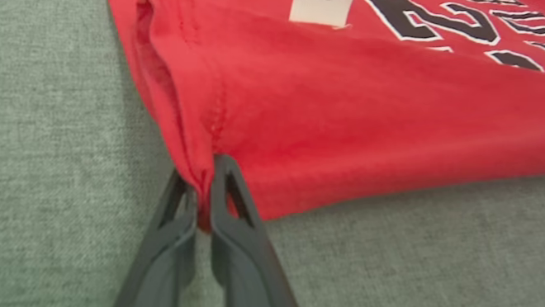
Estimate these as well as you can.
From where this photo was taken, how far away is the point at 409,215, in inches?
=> Around 5.9 in.
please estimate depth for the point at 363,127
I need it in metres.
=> Around 0.151 m.
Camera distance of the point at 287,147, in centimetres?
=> Around 13.3 cm.
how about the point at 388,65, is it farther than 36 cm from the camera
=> Nope.
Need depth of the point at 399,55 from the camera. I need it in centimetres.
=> Around 18.5 cm.
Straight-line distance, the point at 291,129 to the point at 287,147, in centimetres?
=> Around 0.6 cm.
